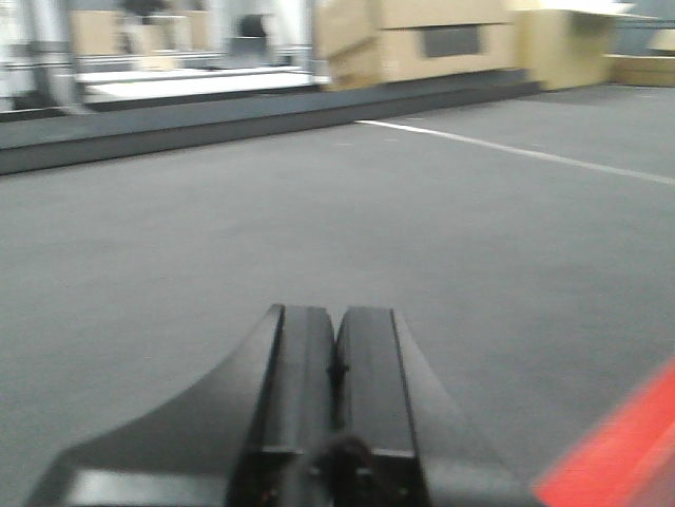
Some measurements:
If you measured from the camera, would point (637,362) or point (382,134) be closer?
point (637,362)

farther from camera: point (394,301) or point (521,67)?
point (521,67)

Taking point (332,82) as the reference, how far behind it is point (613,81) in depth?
56.5 centimetres

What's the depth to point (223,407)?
8.1 centimetres

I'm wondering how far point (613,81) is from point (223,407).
245.1 centimetres

